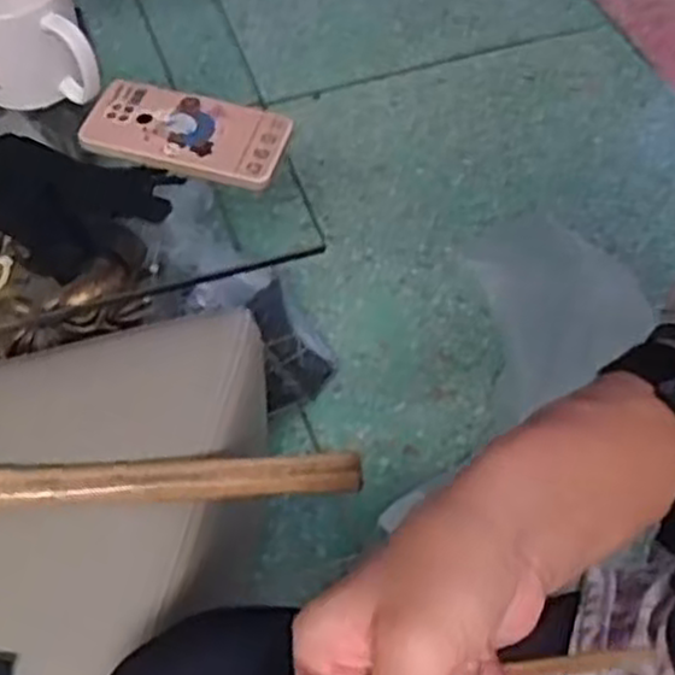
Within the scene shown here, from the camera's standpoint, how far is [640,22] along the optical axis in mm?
1545

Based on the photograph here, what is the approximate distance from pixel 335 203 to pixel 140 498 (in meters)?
0.729

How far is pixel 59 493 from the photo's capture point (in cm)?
55.7

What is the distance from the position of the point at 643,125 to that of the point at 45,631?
1.112m

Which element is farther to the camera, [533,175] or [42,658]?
[533,175]

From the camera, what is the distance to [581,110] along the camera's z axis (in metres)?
1.356

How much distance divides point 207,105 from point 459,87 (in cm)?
79.3

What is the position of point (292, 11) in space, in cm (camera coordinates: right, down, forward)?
(-7.7, -53.7, 146.2)

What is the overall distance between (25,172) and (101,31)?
0.856m

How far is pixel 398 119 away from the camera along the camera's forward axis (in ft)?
4.395

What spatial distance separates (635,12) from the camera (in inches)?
61.39

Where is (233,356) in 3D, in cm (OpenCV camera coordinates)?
(-7.9, 1.4, 67.0)

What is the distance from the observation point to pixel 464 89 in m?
1.396

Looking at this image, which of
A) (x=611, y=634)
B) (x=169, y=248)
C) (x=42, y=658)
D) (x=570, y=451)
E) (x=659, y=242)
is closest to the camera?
(x=570, y=451)

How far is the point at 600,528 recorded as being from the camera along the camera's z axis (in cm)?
34.0

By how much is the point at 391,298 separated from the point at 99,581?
66.7 cm

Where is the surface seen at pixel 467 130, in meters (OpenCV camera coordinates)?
(0.186, -0.303, 1.331)

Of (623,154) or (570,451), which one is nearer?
(570,451)

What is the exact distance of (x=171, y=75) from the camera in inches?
54.39

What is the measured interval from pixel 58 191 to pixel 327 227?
62.3 centimetres

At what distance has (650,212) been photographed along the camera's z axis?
4.080ft

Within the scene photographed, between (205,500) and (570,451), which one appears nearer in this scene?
(570,451)

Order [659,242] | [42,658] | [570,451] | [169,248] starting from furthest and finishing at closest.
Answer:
[659,242]
[169,248]
[42,658]
[570,451]
